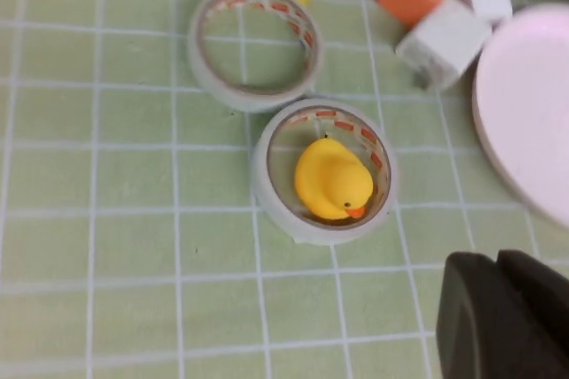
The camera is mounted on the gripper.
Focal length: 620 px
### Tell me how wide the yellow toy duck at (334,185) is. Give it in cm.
I'd put it at 5.2 centimetres.

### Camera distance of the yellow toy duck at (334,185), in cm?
Depth: 35.9 centimetres.

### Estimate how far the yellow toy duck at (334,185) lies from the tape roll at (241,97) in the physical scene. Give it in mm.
I get 81 millimetres.

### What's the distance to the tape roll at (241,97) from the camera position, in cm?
38.5 centimetres from the camera.

